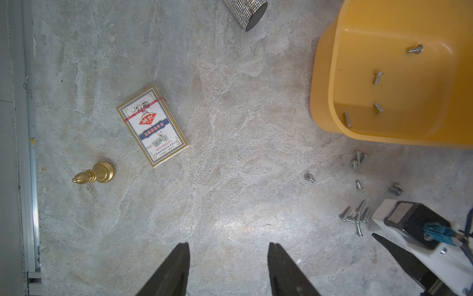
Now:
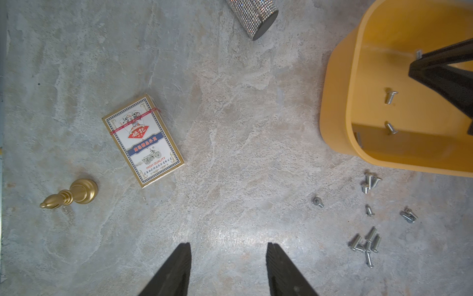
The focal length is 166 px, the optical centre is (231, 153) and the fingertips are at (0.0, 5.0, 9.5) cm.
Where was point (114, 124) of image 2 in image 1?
[126, 113]
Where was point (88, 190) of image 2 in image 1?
[107, 171]
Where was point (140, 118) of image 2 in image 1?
[148, 106]
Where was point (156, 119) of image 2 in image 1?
[162, 107]
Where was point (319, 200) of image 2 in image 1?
[310, 176]
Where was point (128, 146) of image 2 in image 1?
[140, 132]
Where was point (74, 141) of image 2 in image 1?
[93, 130]
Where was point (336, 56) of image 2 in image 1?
[322, 42]
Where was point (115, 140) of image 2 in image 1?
[128, 126]
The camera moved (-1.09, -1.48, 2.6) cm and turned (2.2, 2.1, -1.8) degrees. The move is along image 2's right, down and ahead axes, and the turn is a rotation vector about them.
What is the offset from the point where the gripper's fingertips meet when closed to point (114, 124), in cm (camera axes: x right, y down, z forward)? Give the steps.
Match in image 1: (126, 113)
Lens distortion: small
Without the rotation = (126, 113) rotated by (-2.2, -2.1, 1.8) degrees = (120, 115)
Shift in y = 115 - 124 = -9 px, too small to triangulate
Depth by eye ≈ 18.6 cm
Right of the camera ≈ -13.2 cm
Down from the camera ≈ -3.0 cm
Offset = (right, down, depth) - fingertips = (-13.2, -3.0, 18.6) - (0.0, 5.0, 9.5) = (-13.2, -8.0, 9.1) cm
If I closed now, would that point be between the fingertips? no
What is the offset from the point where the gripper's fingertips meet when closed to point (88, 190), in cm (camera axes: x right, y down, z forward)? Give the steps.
Match in image 1: (107, 171)
Lens distortion: small
Without the rotation = (107, 171) rotated by (-2.2, -2.1, 1.8) degrees = (96, 174)
Shift in y = 174 - 190 = -16 px
Pixels from centre = 174 - 153 = 21 px
Depth = (focal length × move down - pixels from centre × move ahead) / shift = (166 × (-1.48) - 21 × 2.6) / (-16) = (-245.68 - 54.6) / (-16) = -300.28 / (-16) = 18.8 cm
Right of the camera ≈ -16.3 cm
Down from the camera ≈ 3.9 cm
Offset = (right, down, depth) - fingertips = (-16.3, 3.9, 18.8) - (0.0, 5.0, 9.5) = (-16.3, -1.1, 9.3) cm
If I closed now, would that point be between the fingertips? no
